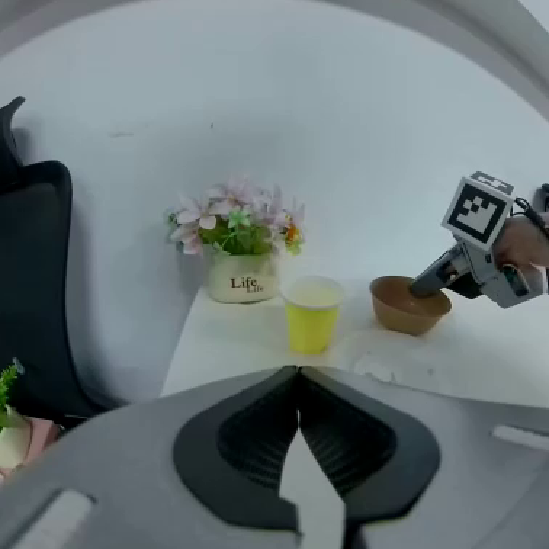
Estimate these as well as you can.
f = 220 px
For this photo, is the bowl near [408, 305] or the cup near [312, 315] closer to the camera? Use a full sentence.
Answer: Between the bowl near [408, 305] and the cup near [312, 315], the lens is nearest to the cup.
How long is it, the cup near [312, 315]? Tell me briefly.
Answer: The length of the cup near [312, 315] is about 0.094 m.
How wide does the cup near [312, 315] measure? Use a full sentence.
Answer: The span of the cup near [312, 315] from edge to edge is 0.056 m.
